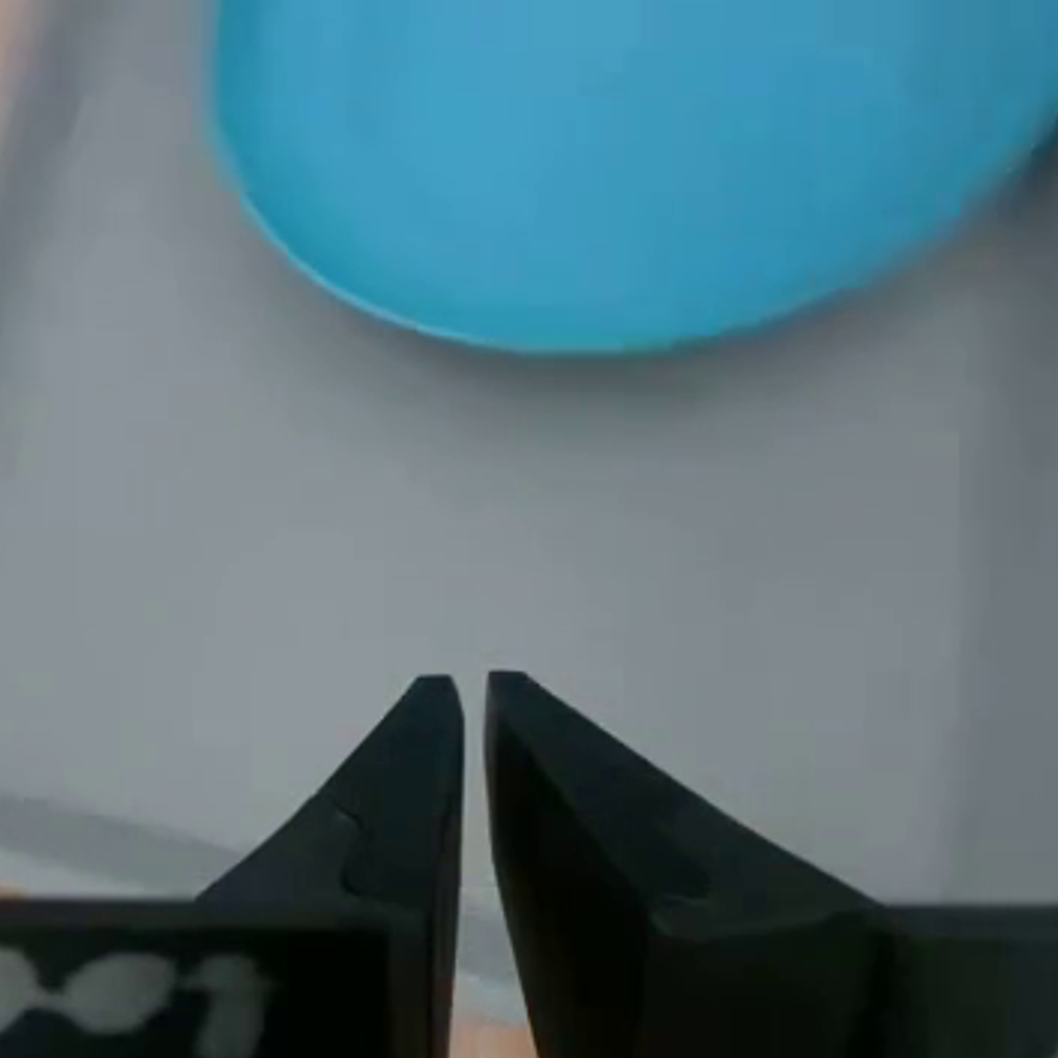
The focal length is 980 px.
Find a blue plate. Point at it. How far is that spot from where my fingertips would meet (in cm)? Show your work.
Where the fingertips would meet: pixel (480, 718), depth ≈ 11.0 cm
Blue plate: pixel (558, 175), depth ≈ 29.8 cm
Ahead = object depth - fingertip depth = 29.8 - 11.0 = 18.8 cm
Right of the fingertips ≈ 4.2 cm
Down from the fingertips ≈ -13.4 cm
Total distance = √(ahead² + right² + down²) = √(18.8² + 4.2² + (-13.4)²) = 23.5 cm
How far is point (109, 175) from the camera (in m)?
0.360
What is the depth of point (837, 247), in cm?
25.8
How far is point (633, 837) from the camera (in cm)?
6.8
